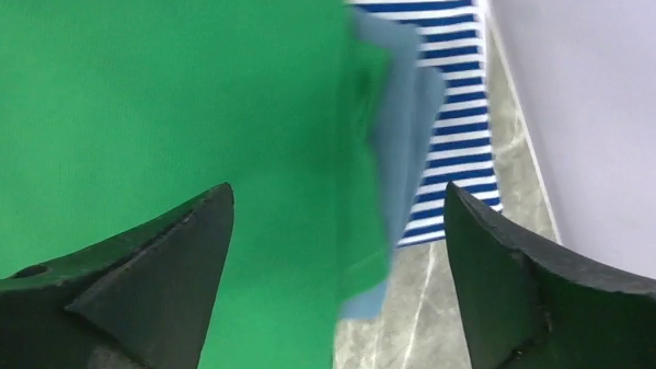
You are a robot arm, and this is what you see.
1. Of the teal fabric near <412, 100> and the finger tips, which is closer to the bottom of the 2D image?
the finger tips
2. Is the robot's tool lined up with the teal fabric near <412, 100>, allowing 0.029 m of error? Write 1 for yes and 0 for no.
0
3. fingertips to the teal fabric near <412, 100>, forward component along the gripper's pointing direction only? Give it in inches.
3.0
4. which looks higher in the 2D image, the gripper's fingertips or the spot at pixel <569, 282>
the gripper's fingertips
